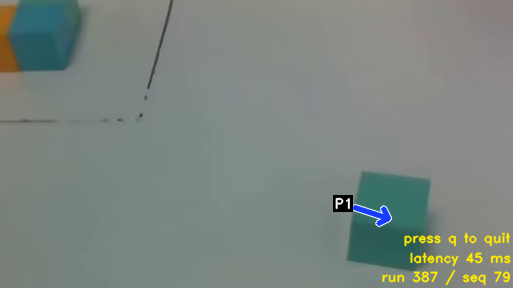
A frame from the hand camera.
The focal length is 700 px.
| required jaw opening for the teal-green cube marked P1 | 38 mm. |
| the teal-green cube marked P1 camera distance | 383 mm. |
